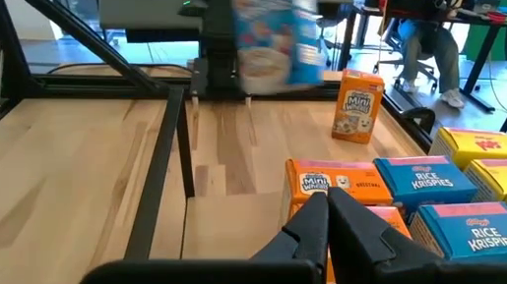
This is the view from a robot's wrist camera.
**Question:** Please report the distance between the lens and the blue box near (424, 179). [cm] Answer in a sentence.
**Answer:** Seen from the camera, the blue box near (424, 179) lies at a depth of 24 cm.

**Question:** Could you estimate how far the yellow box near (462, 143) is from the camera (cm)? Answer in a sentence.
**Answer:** In camera coordinates, the yellow box near (462, 143) has a depth of 30 cm.

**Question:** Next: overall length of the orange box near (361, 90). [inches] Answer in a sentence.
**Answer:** In the real world, the longest dimension of the orange box near (361, 90) is about 5 in.

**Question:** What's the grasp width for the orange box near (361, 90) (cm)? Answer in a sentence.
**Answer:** The true width of the orange box near (361, 90) is 7 cm.

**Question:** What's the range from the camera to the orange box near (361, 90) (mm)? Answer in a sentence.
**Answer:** From the lens, the orange box near (361, 90) is about 546 mm away.

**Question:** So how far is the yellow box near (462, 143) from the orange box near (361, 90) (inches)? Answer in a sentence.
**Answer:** Taking depth into account, the yellow box near (462, 143) and the orange box near (361, 90) are 11 in apart.

